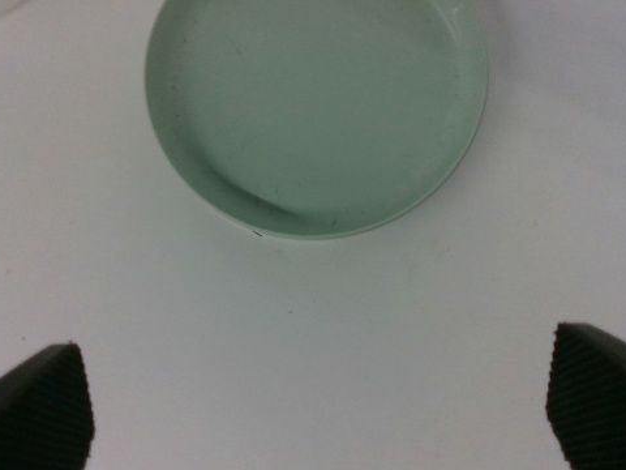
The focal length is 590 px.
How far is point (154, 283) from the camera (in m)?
0.316
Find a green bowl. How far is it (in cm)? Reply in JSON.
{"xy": [318, 111], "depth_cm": 32.7}
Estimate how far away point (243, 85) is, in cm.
33.3
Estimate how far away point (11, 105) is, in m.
0.341
